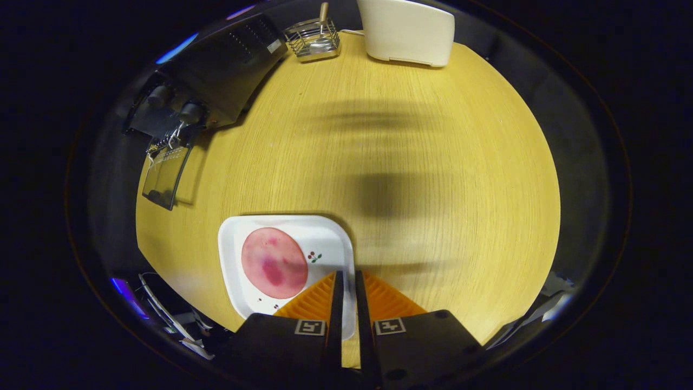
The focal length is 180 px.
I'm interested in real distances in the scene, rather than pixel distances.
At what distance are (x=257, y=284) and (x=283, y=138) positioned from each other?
0.19 metres

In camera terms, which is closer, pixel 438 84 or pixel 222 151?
pixel 438 84

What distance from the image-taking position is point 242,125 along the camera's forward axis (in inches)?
7.83

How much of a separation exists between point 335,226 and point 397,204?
0.188ft

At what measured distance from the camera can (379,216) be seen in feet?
0.50

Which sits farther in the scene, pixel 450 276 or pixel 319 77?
pixel 319 77

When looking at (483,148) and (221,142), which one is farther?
(221,142)

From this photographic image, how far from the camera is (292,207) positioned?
0.558 feet

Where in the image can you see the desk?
[411, 162]

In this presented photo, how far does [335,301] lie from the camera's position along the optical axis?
9.4 cm

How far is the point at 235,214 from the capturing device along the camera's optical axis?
7.29 inches

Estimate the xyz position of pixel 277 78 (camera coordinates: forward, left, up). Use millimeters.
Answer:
(202, 122, 233)

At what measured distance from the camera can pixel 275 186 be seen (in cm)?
17.6

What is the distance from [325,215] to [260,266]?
0.10 m

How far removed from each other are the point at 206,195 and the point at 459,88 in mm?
395

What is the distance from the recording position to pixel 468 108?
14.5 centimetres

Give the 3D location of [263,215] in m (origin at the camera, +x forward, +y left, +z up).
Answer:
(0.176, 0.095, -0.016)

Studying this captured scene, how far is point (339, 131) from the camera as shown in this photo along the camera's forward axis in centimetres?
16.8
